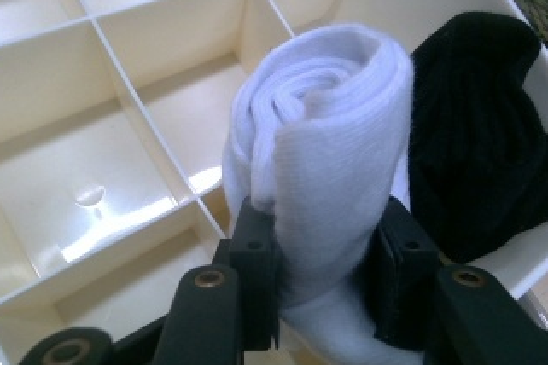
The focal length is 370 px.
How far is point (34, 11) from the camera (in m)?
0.153
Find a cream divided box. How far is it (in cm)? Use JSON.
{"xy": [81, 82], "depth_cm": 13.3}
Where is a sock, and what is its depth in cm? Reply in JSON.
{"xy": [497, 174], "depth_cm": 10.1}
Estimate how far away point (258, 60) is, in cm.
15.7
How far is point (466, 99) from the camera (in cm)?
11.8
